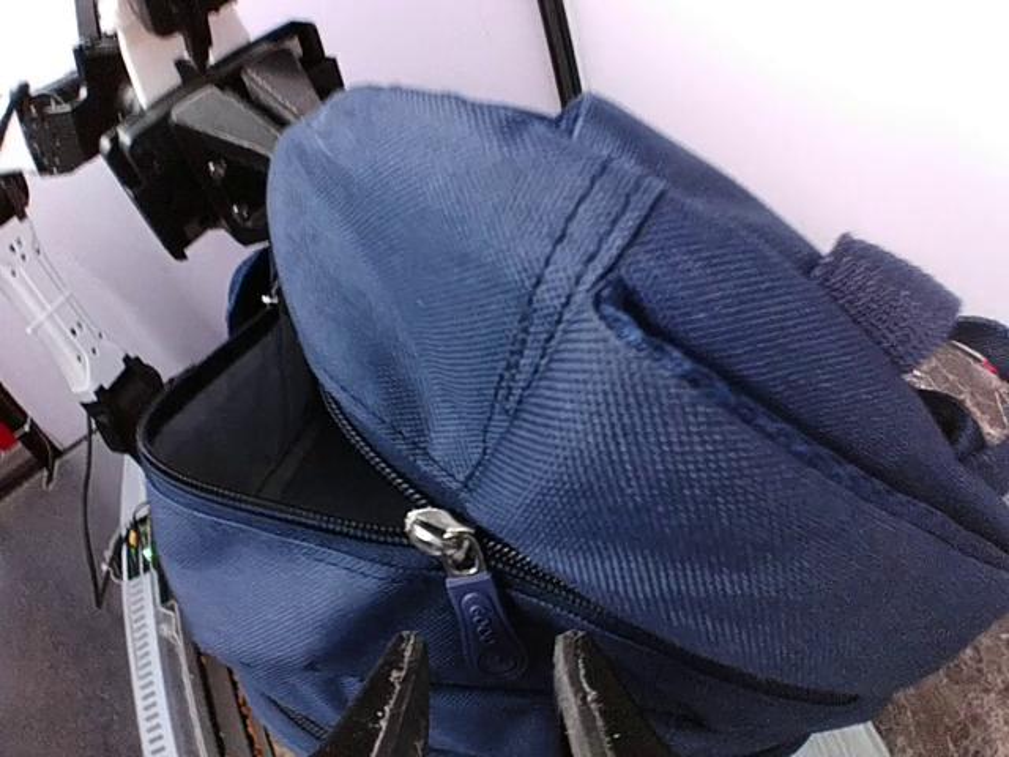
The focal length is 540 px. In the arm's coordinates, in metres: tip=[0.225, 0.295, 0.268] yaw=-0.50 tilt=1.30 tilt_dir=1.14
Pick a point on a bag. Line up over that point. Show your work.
Bag: at (555, 390)
Spot straight below the gripper: (501, 667)
Error right in the picture ≈ 0.020 m
Error up in the picture ≈ 0.018 m
Picture right, in the arm's axes = (cos(yaw), sin(yaw)) = (cos(-0.50), sin(-0.50)) = (0.878, -0.479)
Picture up, in the arm's axes = (-sin(yaw), cos(yaw)) = (0.479, 0.878)
Move = error right × picture right + error up × picture up = 0.020 × (0.878, -0.479) + 0.018 × (0.479, 0.878) = (0.026, 0.006) m
Target = tip + move = (0.225, 0.295) + (0.026, 0.006) = (0.251, 0.301) m
Length of the move = √(0.026² + 0.006²) = 0.027 m
Already lined up (within 0.02 m)? 0.027 ≥ 0.02, so no
